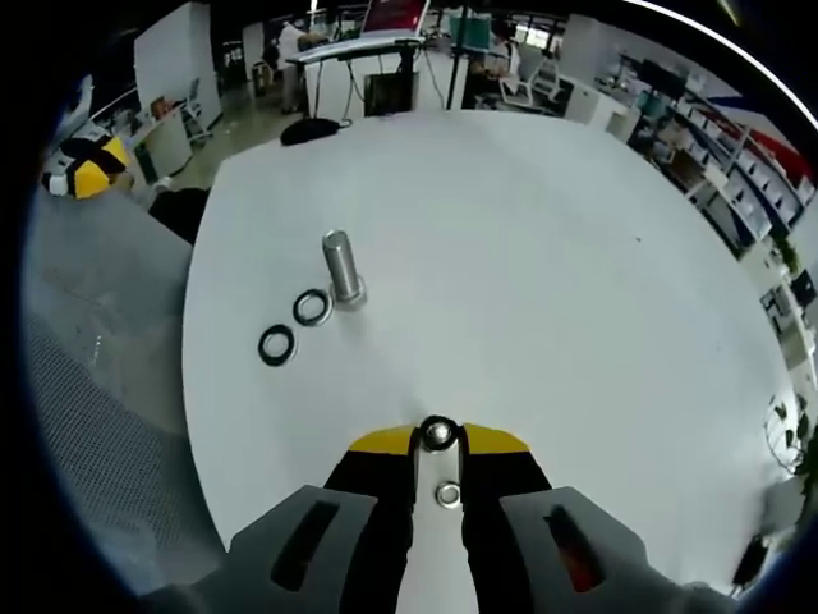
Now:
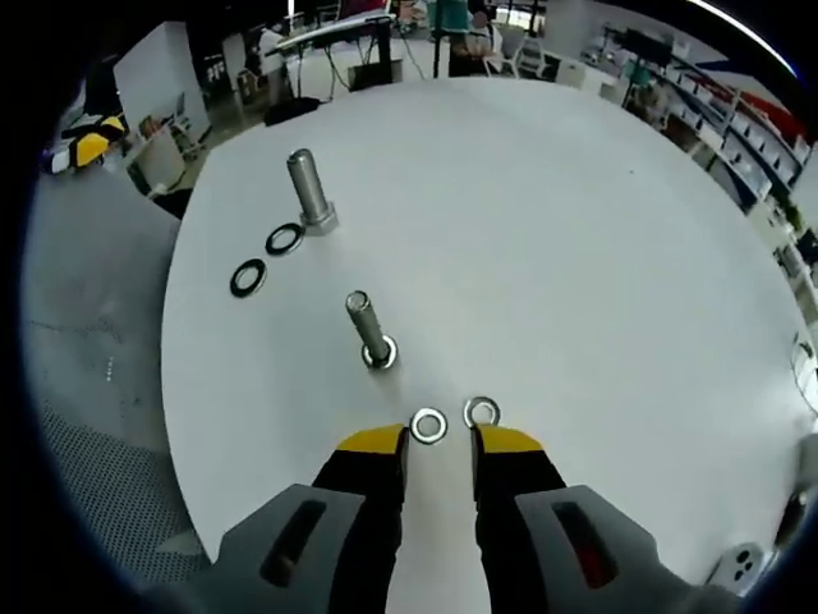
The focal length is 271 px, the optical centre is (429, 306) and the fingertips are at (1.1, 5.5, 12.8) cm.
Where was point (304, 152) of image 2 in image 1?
[341, 237]
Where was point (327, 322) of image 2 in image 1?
[362, 405]
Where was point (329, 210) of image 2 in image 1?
[359, 287]
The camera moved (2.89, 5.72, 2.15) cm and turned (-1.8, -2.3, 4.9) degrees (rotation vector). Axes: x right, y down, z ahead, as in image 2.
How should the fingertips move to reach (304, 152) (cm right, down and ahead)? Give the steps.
In image 1: (341, 237)
Lens distortion: too large to triangulate
Depth ≈ 14.4 cm
Right of the camera ≈ -8.2 cm
Down from the camera ≈ -10.1 cm
Offset = (right, down, depth) - fingertips = (-8.2, -10.1, 14.4) - (1.1, 5.5, 12.8) = (-9.3, -15.6, 1.6) cm
Would the fingertips close on that exact spot? no
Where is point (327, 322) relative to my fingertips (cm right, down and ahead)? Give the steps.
In image 1: (362, 405)
Lens distortion: too large to triangulate
Depth ≈ 15.8 cm
Right of the camera ≈ -6.2 cm
Down from the camera ≈ 1.0 cm
Offset = (right, down, depth) - fingertips = (-6.2, 1.0, 15.8) - (1.1, 5.5, 12.8) = (-7.3, -4.5, 3.0) cm
Would the fingertips close on that exact spot? no
